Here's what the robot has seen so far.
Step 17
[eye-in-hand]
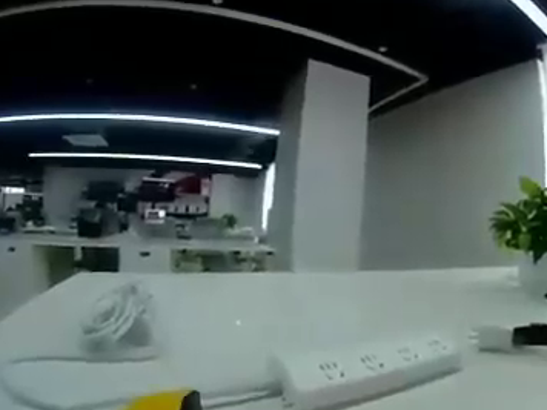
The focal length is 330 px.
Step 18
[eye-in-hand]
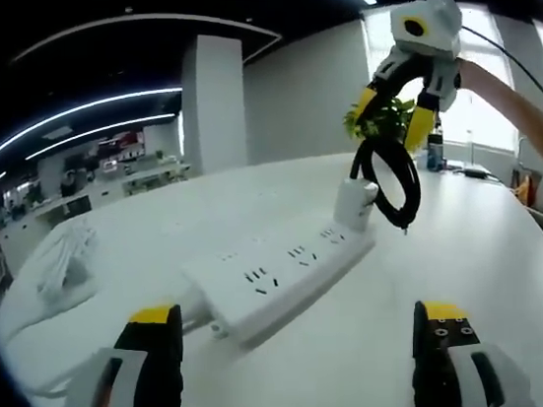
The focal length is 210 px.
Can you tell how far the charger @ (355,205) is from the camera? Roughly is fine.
roughly 0.2 metres

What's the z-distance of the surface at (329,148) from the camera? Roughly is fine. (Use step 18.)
roughly 2.6 metres

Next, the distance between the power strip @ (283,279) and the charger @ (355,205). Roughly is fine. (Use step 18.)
roughly 0.1 metres

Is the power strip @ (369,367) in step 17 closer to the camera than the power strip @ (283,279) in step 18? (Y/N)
N

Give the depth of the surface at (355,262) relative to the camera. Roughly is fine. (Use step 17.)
roughly 3.1 metres

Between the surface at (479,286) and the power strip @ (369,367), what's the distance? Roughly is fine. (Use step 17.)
roughly 0.8 metres

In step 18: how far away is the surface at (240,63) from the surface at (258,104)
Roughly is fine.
roughly 0.9 metres

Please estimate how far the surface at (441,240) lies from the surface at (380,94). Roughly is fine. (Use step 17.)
roughly 1.9 metres

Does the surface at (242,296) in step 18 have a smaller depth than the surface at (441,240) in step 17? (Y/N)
Y

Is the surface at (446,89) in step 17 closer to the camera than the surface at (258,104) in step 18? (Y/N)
Y

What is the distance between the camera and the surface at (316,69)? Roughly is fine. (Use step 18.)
roughly 2.4 metres

